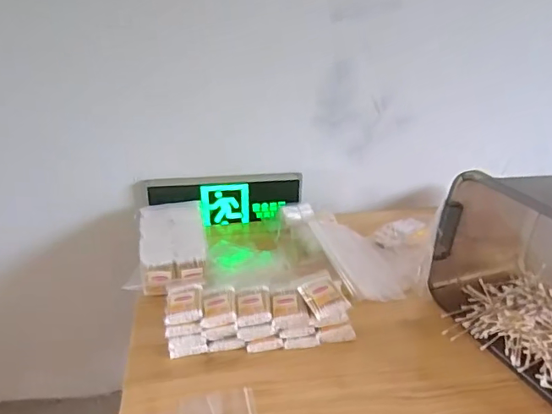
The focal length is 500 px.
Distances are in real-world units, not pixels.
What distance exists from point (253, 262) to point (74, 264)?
2.631 feet

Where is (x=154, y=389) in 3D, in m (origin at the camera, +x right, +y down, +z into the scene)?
(-0.174, 0.261, 0.709)

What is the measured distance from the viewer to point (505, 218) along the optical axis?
974 millimetres

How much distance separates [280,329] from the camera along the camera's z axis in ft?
2.588

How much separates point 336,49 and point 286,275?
48.5 centimetres

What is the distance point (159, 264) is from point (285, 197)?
0.352 meters

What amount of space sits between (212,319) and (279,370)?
12.6cm

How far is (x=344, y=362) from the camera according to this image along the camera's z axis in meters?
0.761

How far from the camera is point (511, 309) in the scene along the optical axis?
79.8cm

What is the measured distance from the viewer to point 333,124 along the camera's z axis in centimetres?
110.1

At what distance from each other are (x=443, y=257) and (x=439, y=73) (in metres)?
0.410

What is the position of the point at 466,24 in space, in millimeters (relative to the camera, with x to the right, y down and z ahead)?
(385, -371, 1012)

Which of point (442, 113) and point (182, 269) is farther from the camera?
point (442, 113)

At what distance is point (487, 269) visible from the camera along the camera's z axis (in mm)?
973

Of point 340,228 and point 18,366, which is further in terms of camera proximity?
point 18,366

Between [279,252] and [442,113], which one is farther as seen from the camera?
[442,113]

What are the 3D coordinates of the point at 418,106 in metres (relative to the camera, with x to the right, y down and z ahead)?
(0.303, -0.214, 1.066)

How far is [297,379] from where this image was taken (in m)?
0.731

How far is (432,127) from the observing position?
1084 mm

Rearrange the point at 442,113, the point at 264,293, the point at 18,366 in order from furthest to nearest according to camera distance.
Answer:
the point at 18,366 → the point at 442,113 → the point at 264,293

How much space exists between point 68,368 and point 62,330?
0.375 ft

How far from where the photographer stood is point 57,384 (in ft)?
4.778

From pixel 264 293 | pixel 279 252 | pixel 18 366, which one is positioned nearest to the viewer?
pixel 264 293
